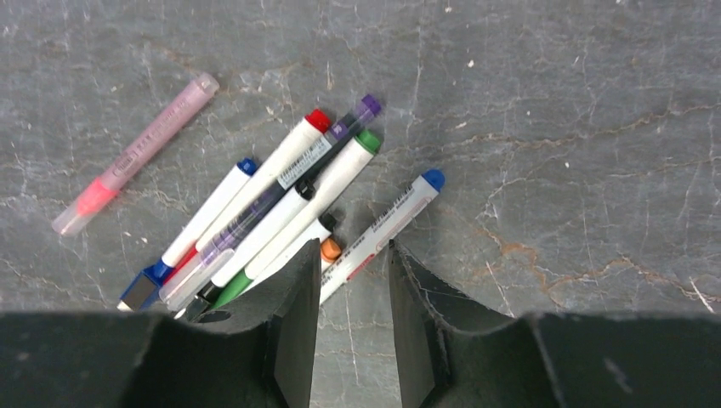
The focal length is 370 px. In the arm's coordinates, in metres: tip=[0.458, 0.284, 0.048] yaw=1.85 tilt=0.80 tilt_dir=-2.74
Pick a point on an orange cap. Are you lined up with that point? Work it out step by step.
Orange cap: at (329, 246)
Where the gripper would land if lowered straight down: (363, 233)
Error right in the image ~ -0.016 m
Error up in the image ~ -0.006 m
Image right, in the arm's axes = (cos(yaw), sin(yaw)) = (cos(1.85), sin(1.85)) = (-0.276, 0.961)
Image up, in the arm's axes = (-sin(yaw), cos(yaw)) = (-0.961, -0.276)
Move = error right * image right + error up * image up = -0.016 * (-0.276, 0.961) + (-0.006) * (-0.961, -0.276) = (0.010, -0.014) m
Goal = tip + move = (0.458, 0.284) + (0.010, -0.014) = (0.468, 0.270) m
Length of the move = sqrt(0.010**2 + (-0.014)**2) = 0.017 m
Lined up (within 0.02 m)? 0.017 < 0.02, so yes
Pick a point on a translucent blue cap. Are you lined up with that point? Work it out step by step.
Translucent blue cap: at (434, 176)
Where the gripper would land if lowered straight down: (363, 233)
Error right in the image ~ 0.033 m
Error up in the image ~ 0.028 m
Image right, in the arm's axes = (cos(yaw), sin(yaw)) = (cos(1.85), sin(1.85)) = (-0.276, 0.961)
Image up, in the arm's axes = (-sin(yaw), cos(yaw)) = (-0.961, -0.276)
Move = error right * image right + error up * image up = 0.033 * (-0.276, 0.961) + 0.028 * (-0.961, -0.276) = (-0.036, 0.024) m
Goal = tip + move = (0.458, 0.284) + (-0.036, 0.024) = (0.422, 0.308) m
Length of the move = sqrt((-0.036)**2 + 0.024**2) = 0.043 m
Lined up (within 0.02 m)? 0.043 >= 0.02, so no
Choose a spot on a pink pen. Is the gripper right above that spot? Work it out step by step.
Pink pen: at (93, 199)
Where the gripper would land if lowered straight down: (363, 233)
Error right in the image ~ -0.143 m
Error up in the image ~ 0.016 m
Image right, in the arm's axes = (cos(yaw), sin(yaw)) = (cos(1.85), sin(1.85)) = (-0.276, 0.961)
Image up, in the arm's axes = (-sin(yaw), cos(yaw)) = (-0.961, -0.276)
Move = error right * image right + error up * image up = -0.143 * (-0.276, 0.961) + 0.016 * (-0.961, -0.276) = (0.024, -0.142) m
Goal = tip + move = (0.458, 0.284) + (0.024, -0.142) = (0.482, 0.142) m
Length of the move = sqrt(0.024**2 + (-0.142)**2) = 0.144 m
Lined up (within 0.02 m)? 0.144 >= 0.02, so no
